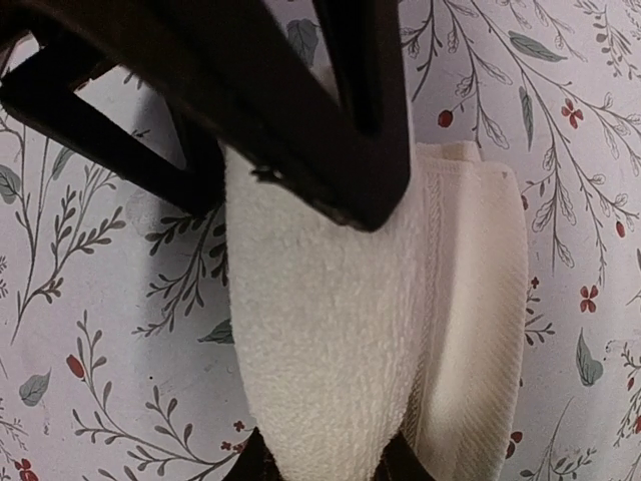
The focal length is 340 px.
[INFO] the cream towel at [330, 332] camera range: 2.3 in
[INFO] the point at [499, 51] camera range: 4.9 in
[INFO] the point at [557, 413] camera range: 4.2 in
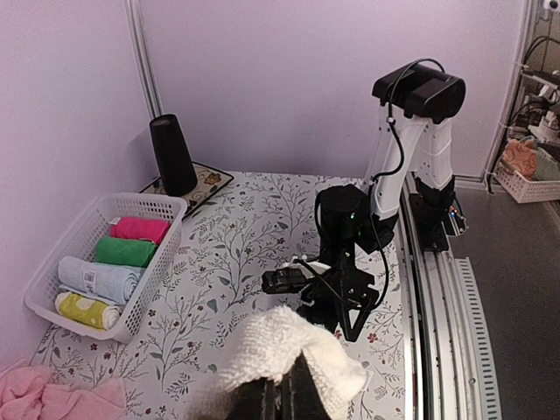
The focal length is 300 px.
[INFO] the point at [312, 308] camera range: 16.1 in
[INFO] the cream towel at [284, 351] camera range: 3.2 in
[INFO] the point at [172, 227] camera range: 21.9 in
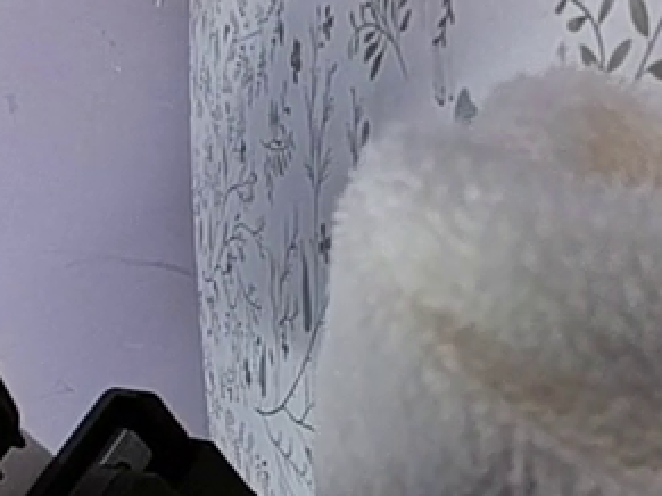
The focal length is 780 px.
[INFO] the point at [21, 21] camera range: 28.3 in
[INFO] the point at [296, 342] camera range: 12.5 in
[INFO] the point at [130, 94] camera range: 29.2 in
